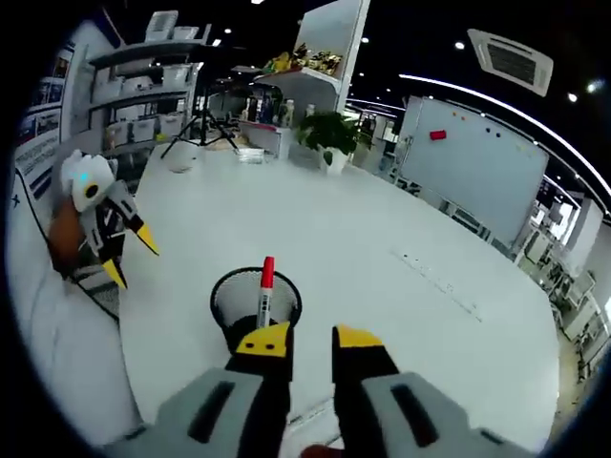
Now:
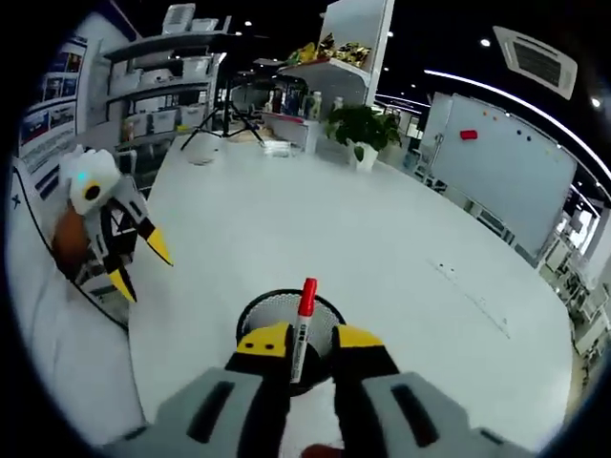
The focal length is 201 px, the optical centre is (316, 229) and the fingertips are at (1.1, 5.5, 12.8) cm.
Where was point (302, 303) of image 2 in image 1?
[263, 278]
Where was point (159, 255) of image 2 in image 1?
[148, 245]
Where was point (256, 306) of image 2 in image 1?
[223, 284]
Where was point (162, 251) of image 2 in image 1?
[150, 242]
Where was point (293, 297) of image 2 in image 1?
[257, 274]
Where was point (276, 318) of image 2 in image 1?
[245, 296]
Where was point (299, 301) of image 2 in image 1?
[261, 277]
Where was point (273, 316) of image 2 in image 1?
[241, 294]
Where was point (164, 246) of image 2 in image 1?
[152, 239]
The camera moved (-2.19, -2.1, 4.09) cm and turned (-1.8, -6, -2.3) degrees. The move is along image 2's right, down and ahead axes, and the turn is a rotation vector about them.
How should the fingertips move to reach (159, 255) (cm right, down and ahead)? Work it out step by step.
Same point in image 1: (148, 245)
Lens distortion: too large to triangulate
Estimated depth ≈ 18.3 cm
Right of the camera ≈ -18.4 cm
Down from the camera ≈ 3.0 cm
Offset = (right, down, depth) - fingertips = (-18.4, 3.0, 18.3) - (1.1, 5.5, 12.8) = (-19.5, -2.5, 5.5) cm
Would the fingertips close on that exact spot? no
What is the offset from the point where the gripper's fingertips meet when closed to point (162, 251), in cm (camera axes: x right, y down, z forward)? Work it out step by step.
Same point in image 1: (150, 242)
Lens distortion: too large to triangulate
Estimated depth ≈ 18.5 cm
Right of the camera ≈ -18.0 cm
Down from the camera ≈ 2.6 cm
Offset = (right, down, depth) - fingertips = (-18.0, 2.6, 18.5) - (1.1, 5.5, 12.8) = (-19.1, -2.9, 5.7) cm
Would the fingertips close on that exact spot? no
